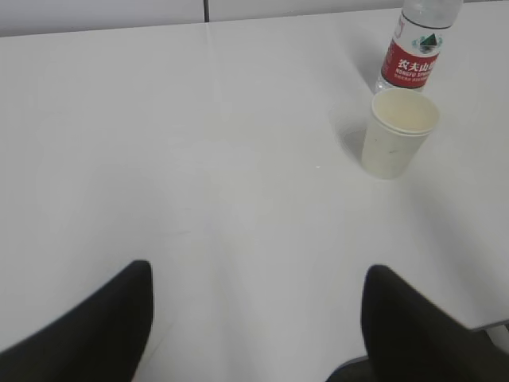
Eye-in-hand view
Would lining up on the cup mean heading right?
Yes
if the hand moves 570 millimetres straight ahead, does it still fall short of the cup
No
